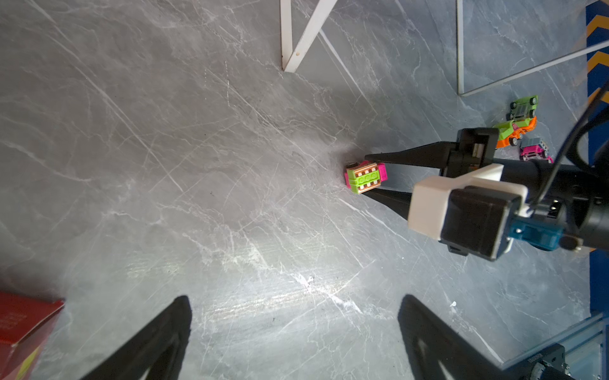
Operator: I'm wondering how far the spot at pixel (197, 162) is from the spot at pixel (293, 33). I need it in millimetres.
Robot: About 165 millimetres
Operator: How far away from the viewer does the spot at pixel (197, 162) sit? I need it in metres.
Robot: About 0.198 metres
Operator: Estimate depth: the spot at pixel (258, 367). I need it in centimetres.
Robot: About 21.8 centimetres
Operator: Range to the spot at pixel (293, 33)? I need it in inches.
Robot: About 9.1 inches
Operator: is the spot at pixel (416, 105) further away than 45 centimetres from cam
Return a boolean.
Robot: False
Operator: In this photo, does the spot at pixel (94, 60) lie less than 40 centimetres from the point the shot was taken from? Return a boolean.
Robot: True
